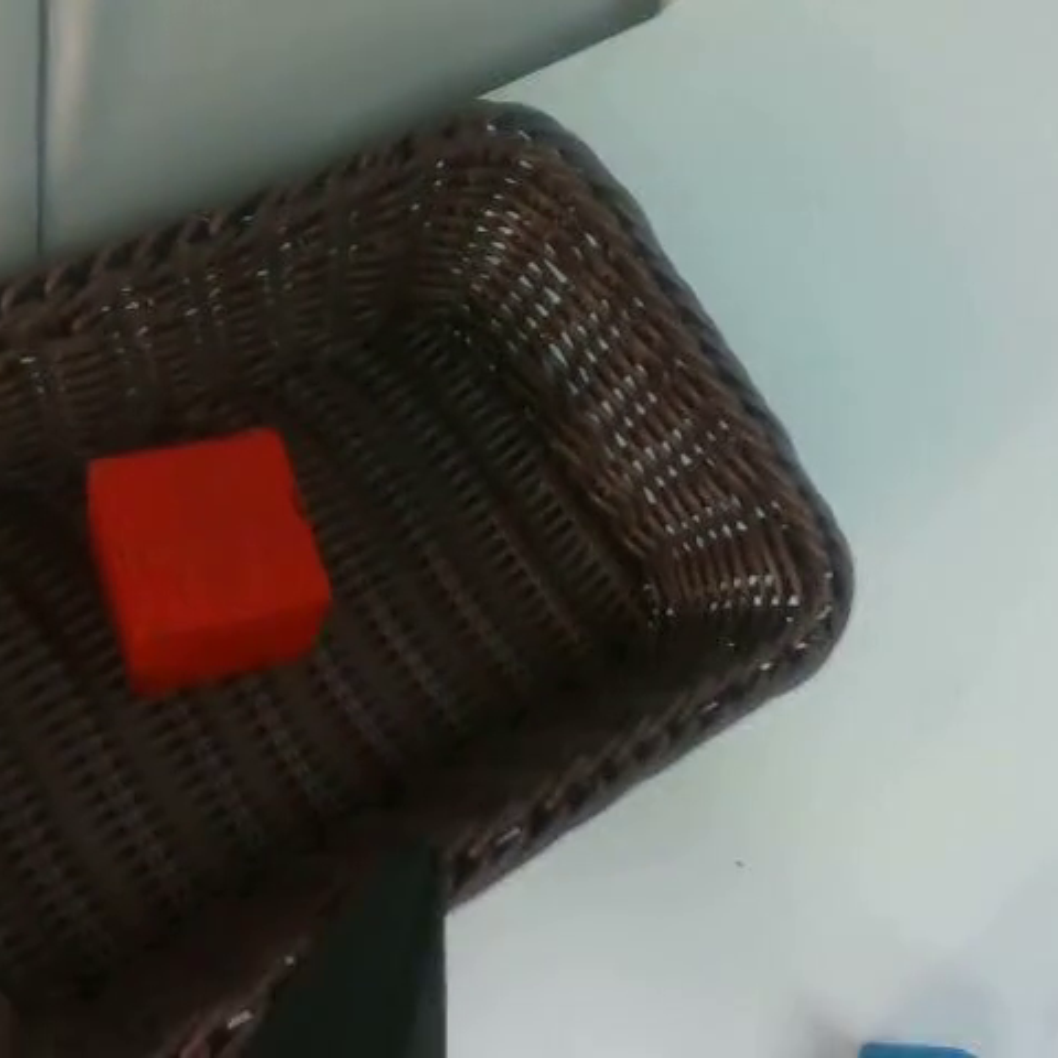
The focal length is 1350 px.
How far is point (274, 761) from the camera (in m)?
0.378
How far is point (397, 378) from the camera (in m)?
0.426
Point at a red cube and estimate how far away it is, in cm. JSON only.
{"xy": [203, 554], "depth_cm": 33.0}
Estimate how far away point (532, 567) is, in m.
0.419
